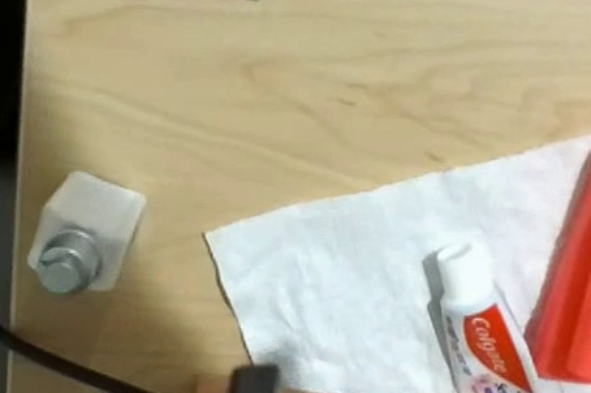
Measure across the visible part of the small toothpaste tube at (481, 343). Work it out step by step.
True span ≈ 3.0 cm
Edges: (446, 359), (510, 332)
Span in pixels = √((510 - 446)² + (359 - 332)²) = 69 px
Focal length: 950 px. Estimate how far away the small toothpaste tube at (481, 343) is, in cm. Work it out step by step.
Depth = focal length × true span / span in pixels = 950 × 3.0 / 69 = 41.3 cm
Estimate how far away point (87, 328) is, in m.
0.399
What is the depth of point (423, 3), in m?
0.365
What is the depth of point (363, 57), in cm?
37.0
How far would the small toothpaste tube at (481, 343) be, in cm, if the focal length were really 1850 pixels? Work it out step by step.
Depth = focal length × true span / span in pixels = 1850 × 3.0 / 69 = 80.4 cm
